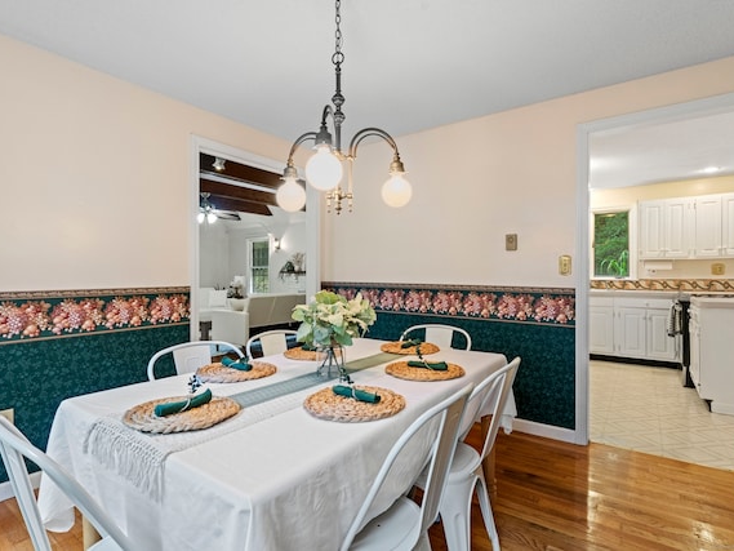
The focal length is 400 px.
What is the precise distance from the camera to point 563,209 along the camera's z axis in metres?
2.90

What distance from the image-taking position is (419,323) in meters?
3.53

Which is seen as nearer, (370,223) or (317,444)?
(317,444)

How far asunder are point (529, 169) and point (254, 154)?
221 cm

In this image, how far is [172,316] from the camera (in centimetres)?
280

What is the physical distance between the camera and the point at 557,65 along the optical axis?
7.96 feet

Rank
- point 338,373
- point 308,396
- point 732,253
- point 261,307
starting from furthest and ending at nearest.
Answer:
1. point 261,307
2. point 732,253
3. point 338,373
4. point 308,396

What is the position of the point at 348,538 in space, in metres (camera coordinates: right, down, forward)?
(-0.05, 0.68, 1.03)

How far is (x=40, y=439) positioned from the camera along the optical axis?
219 centimetres

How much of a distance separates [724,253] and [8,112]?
6.62m

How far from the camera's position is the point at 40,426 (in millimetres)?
2177

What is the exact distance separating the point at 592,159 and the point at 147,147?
13.5 feet

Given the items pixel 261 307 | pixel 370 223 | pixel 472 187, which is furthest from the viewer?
pixel 261 307

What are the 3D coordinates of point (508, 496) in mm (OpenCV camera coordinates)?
(748, 1166, 2146)

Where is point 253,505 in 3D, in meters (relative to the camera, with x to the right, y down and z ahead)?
(-0.23, 0.47, 0.82)

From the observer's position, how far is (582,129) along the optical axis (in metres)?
2.82

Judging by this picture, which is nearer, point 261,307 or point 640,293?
point 640,293

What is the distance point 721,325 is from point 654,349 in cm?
163

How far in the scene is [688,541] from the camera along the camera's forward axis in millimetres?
1809

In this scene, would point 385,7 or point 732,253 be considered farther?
point 732,253

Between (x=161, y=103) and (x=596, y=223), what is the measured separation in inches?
218

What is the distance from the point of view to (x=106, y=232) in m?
2.46

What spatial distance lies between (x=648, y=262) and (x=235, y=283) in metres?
8.08
